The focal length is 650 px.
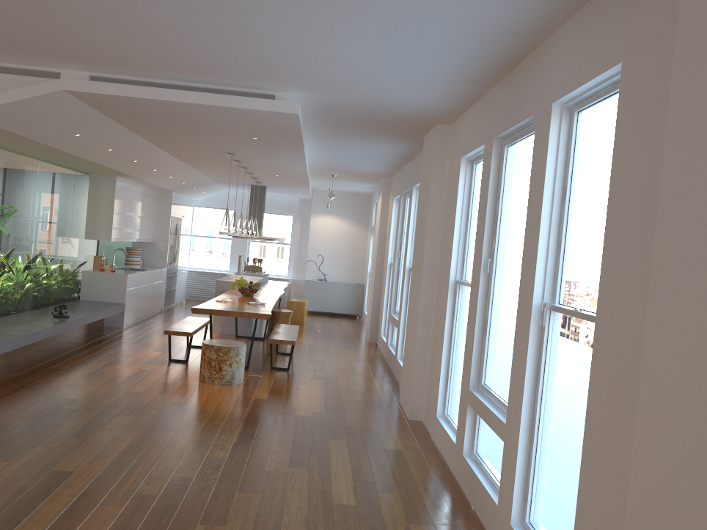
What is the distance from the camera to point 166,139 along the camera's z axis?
7182 mm

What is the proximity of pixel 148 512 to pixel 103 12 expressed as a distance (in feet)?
9.06

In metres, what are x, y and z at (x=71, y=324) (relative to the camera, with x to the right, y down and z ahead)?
(-3.33, 0.70, 7.67)

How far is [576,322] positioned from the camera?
2.88m

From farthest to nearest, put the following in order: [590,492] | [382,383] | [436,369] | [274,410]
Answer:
1. [382,383]
2. [274,410]
3. [436,369]
4. [590,492]

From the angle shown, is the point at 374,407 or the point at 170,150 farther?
the point at 170,150

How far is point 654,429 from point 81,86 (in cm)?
467

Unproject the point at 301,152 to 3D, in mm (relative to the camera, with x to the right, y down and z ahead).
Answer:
(-584, -1251, 7257)

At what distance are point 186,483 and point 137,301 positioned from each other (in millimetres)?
6983

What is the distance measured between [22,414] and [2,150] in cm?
336

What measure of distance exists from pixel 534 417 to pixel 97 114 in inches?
183

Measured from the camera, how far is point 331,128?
659cm

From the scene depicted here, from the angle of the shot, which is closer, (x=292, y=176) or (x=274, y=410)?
(x=274, y=410)

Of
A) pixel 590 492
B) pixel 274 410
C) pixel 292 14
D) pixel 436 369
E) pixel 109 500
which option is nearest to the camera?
pixel 590 492

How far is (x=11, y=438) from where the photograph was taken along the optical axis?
177 inches

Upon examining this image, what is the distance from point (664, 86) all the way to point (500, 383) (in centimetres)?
221

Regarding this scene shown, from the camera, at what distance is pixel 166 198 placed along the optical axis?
12.2 meters

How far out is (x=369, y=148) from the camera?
767cm

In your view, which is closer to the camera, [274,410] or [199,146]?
[274,410]

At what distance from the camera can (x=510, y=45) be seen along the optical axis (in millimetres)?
3545

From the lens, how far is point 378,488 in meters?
4.18

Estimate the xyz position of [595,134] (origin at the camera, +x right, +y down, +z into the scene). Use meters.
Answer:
(1.10, -0.59, 2.96)

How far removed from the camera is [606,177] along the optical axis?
2807 millimetres
